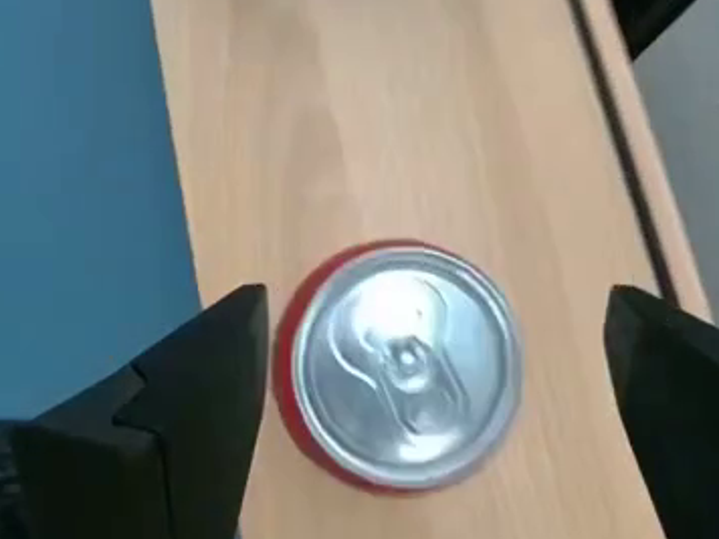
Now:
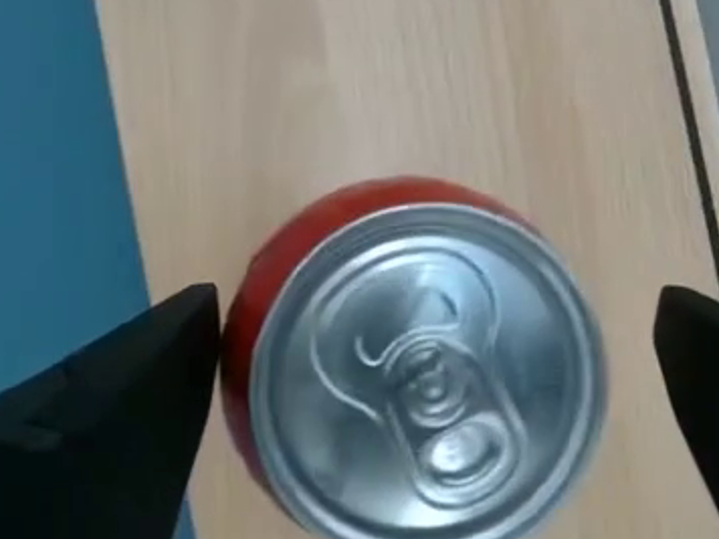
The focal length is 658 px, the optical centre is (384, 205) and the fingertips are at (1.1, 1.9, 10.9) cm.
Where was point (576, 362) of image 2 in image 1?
[502, 347]
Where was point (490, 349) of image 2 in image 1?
[445, 336]
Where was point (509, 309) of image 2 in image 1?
[457, 316]
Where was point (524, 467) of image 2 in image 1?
[471, 412]
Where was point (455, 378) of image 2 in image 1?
[423, 359]
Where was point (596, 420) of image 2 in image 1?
[517, 385]
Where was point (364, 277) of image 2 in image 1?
[364, 293]
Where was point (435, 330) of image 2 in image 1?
[411, 330]
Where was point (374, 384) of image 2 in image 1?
[372, 363]
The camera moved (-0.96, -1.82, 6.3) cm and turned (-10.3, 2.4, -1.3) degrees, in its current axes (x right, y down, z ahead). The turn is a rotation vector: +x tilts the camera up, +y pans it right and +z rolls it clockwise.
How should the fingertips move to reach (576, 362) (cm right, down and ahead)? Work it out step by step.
Match in image 1: (502, 347)
Lens distortion: small
Corrected for the turn = (502, 347) rotated by (10.3, -2.4, 1.3) degrees = (470, 228)
Disparity in y = 228 - 362 = -134 px
Pixels from centre = 228 - 205 = 23 px
Depth = (focal length * move down - pixels from centre * move ahead) / disparity = (658 * (-1.82) - 23 * 6.3) / (-134) = (-1197.56 - 144.9) / (-134) = -1342.46 / (-134) = 10.0 cm
Right of the camera = (x - centre x) * depth / focal length = (576 - 384) * 10.0 / 658 = 2.9 cm
Down from the camera = (y - centre y) * depth / focal length = (362 - 205) * 10.0 / 658 = 2.4 cm
Offset = (right, down, depth) - fingertips = (2.9, 2.4, 10.0) - (1.1, 1.9, 10.9) = (1.8, 0.5, -0.9) cm
Would closing now pinch that exact spot? yes
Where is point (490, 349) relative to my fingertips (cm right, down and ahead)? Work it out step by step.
Match in image 1: (445, 336)
Lens distortion: small
Corrected for the turn = (445, 336) rotated by (10.3, -2.4, 1.3) degrees = (415, 217)
Disparity in y = 217 - 349 = -132 px
Pixels from centre = 217 - 205 = 12 px
Depth = (focal length * move down - pixels from centre * move ahead) / disparity = (658 * (-1.82) - 12 * 6.3) / (-132) = (-1197.56 - 75.6) / (-132) = -1273.16 / (-132) = 9.6 cm
Right of the camera = (x - centre x) * depth / focal length = (490 - 384) * 9.6 / 658 = 1.5 cm
Down from the camera = (y - centre y) * depth / focal length = (349 - 205) * 9.6 / 658 = 2.1 cm
Offset = (right, down, depth) - fingertips = (1.5, 2.1, 9.6) - (1.1, 1.9, 10.9) = (0.4, 0.2, -1.3) cm
Would closing now pinch that exact spot? yes
